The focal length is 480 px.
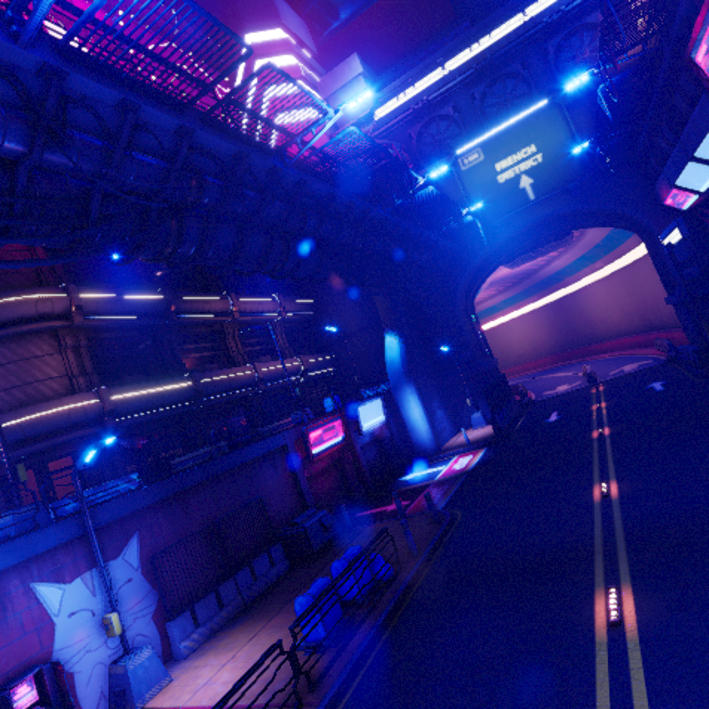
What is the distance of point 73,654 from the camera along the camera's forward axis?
1144cm

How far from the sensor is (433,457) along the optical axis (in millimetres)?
28711

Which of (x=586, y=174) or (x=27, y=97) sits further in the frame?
(x=586, y=174)

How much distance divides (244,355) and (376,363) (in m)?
11.0

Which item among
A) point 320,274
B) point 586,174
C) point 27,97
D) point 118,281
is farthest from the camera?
point 586,174

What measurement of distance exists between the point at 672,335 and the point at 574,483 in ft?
92.6

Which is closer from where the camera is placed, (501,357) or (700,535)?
(700,535)

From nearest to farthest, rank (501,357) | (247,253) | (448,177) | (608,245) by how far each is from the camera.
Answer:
(247,253), (448,177), (608,245), (501,357)

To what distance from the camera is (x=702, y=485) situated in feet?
40.1

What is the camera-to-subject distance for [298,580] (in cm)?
1591

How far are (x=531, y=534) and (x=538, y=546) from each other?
90 centimetres

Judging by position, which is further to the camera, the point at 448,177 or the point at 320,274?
the point at 448,177

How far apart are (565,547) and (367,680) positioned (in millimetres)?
5622

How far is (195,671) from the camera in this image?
475 inches

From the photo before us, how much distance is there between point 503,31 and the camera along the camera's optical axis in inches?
1262

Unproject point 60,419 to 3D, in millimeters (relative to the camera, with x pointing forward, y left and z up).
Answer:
(18348, 11317, -2500)

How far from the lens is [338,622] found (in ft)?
34.7

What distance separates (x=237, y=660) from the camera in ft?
38.7

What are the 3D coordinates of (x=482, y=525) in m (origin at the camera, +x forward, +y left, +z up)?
(15.19, -4.05, -5.39)

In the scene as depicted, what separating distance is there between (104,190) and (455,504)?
15479mm

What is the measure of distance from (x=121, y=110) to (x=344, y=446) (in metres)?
18.3

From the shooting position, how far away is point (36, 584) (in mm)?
11281

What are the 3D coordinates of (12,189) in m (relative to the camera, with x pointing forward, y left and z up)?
(8.83, 6.40, 3.10)
